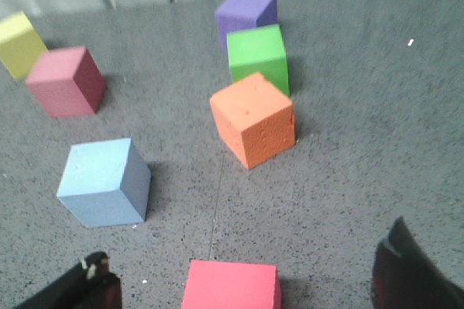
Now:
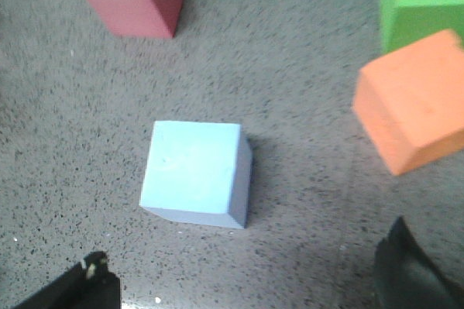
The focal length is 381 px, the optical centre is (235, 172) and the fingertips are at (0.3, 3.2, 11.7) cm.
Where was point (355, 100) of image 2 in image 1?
[218, 128]
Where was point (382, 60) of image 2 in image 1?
[221, 92]
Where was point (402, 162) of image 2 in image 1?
[243, 151]
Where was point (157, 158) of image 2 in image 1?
[72, 166]
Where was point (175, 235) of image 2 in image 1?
[90, 237]
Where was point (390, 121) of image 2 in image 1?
[229, 125]
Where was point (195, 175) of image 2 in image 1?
[98, 171]
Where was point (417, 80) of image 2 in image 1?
[240, 99]
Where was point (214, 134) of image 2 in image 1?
[113, 146]
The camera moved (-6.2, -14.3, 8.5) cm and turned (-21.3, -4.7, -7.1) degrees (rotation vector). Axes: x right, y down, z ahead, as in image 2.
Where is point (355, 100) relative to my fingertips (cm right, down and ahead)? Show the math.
Same point in image 1: (218, 128)
Lens distortion: small
Without the rotation = (218, 128) rotated by (21.3, 4.7, 7.1) degrees = (265, -29)
Parallax in y = -29 − 100 = -129 px
Pixels from centre = -29 − 172 = -201 px
Depth = (focal length × move down − pixels from centre × move ahead) / parallax = (381 × (-14.3) − (-201) × 8.5) / (-129) = (-5448.3 − (-1708.5)) / (-129) = -3739.8 / (-129) = 29.0 cm
Right of the camera = (x − centre x) × depth / focal length = (355 − 235) × 29.0 / 381 = 9.1 cm
Down from the camera = (y − centre y) × depth / focal length = (100 − 172) × 29.0 / 381 = -5.5 cm
Offset = (right, down, depth) − fingertips = (9.1, -5.5, 29.0) − (0.3, 3.2, 11.7) = (8.8, -8.7, 17.3) cm
Is that point where the fingertips would close? no
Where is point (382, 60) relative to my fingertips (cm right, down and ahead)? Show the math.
Same point in image 1: (221, 92)
Lens distortion: small
Without the rotation = (221, 92) rotated by (21.3, 4.7, 7.1) degrees = (274, -76)
Parallax in y = -76 − 60 = -136 px
Pixels from centre = -76 − 172 = -248 px
Depth = (focal length × move down − pixels from centre × move ahead) / parallax = (381 × (-14.3) − (-248) × 8.5) / (-136) = (-5448.3 − (-2108)) / (-136) = -3340.3 / (-136) = 24.6 cm
Right of the camera = (x − centre x) × depth / focal length = (382 − 235) × 24.6 / 381 = 9.5 cm
Down from the camera = (y − centre y) × depth / focal length = (60 − 172) × 24.6 / 381 = -7.2 cm
Offset = (right, down, depth) − fingertips = (9.5, -7.2, 24.6) − (0.3, 3.2, 11.7) = (9.2, -10.4, 12.9) cm
Is that point where the fingertips would close? no
